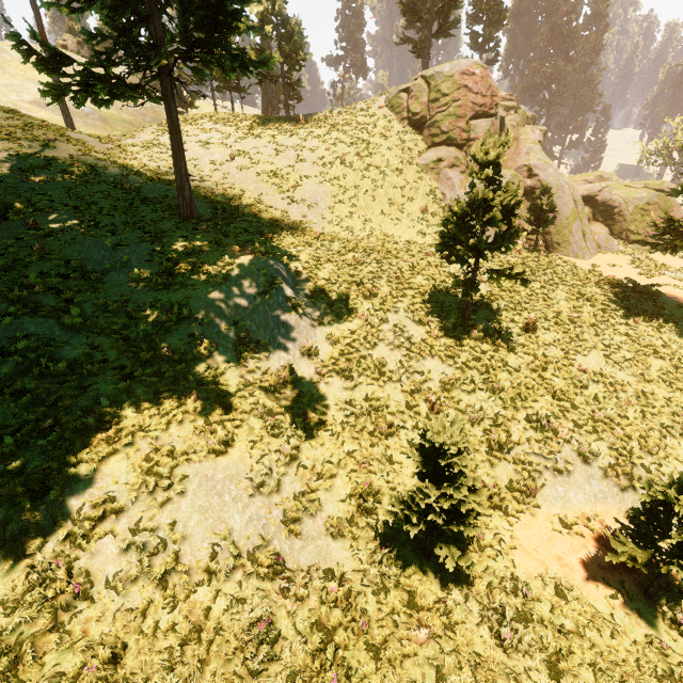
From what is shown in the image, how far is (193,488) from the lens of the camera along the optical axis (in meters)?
6.79

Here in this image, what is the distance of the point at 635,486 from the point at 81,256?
18680 mm

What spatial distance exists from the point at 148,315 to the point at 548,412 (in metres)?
12.7

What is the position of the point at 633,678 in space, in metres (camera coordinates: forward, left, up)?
(5.79, -4.94, -5.70)

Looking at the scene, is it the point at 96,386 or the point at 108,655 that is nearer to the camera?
the point at 108,655

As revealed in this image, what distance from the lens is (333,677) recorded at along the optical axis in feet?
16.0

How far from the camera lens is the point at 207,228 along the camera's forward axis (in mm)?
14914

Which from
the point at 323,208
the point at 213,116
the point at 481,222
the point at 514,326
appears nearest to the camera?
the point at 481,222

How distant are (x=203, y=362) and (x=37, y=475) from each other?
4353 millimetres

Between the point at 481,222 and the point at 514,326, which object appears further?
the point at 514,326

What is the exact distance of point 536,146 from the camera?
964 inches

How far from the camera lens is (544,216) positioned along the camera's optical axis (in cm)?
2044

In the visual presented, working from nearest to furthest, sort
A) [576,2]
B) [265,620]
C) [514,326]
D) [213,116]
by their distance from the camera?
[265,620] < [514,326] < [213,116] < [576,2]

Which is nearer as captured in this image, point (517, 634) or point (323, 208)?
point (517, 634)

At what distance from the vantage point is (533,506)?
8781 mm

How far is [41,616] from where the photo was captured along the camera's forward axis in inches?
195

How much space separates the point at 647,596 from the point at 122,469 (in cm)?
1102

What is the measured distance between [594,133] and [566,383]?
3631 inches

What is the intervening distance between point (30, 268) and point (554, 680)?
16908 millimetres

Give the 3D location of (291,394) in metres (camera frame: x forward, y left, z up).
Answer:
(10.18, 1.48, -1.57)

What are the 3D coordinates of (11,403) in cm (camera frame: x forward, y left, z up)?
(734, 710, -134)

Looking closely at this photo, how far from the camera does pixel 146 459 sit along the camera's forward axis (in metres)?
6.91

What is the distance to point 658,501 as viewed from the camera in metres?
6.61
